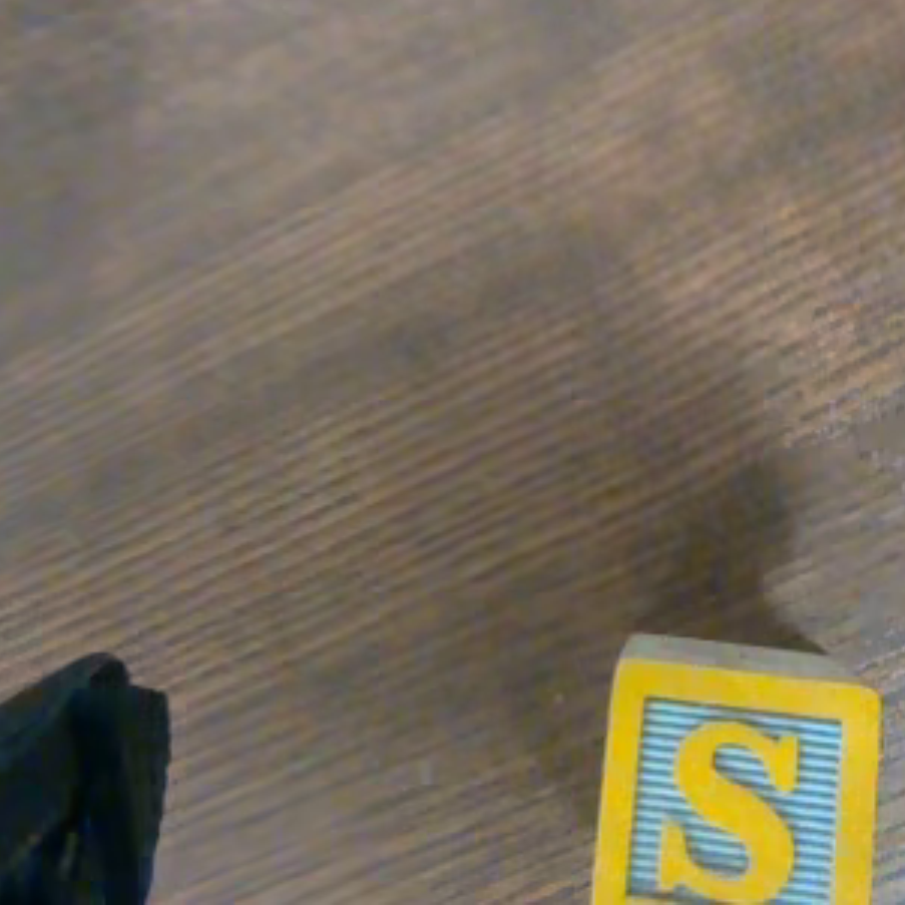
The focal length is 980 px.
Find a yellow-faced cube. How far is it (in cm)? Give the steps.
Pixel: (741, 741)
Endpoints: (607, 768), (877, 786)
Size in the image = √((877 − 607)² + (786 − 768)²) = 271 px
Real size ≈ 3.0 cm
Depth = focal length × real size / size in the image = 980 × 3.0 / 271 = 10.8 cm
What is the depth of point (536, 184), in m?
0.159
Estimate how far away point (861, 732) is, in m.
0.110
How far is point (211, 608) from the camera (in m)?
0.152
